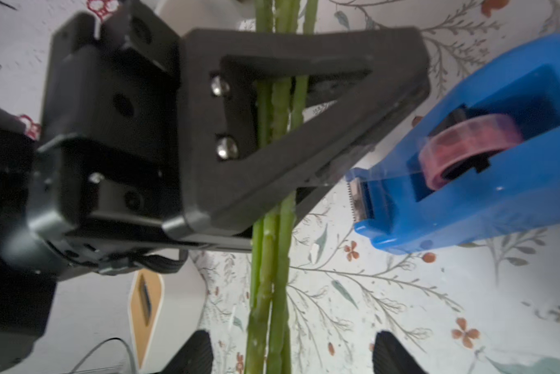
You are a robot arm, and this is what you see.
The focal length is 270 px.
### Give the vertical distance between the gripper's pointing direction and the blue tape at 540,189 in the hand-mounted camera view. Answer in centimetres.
Up by 5 centimeters.

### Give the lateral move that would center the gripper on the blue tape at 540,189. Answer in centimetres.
Right by 9 centimeters.

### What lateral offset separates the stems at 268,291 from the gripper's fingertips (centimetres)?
Left by 1 centimeter.

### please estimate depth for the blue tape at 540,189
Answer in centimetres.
10 centimeters.

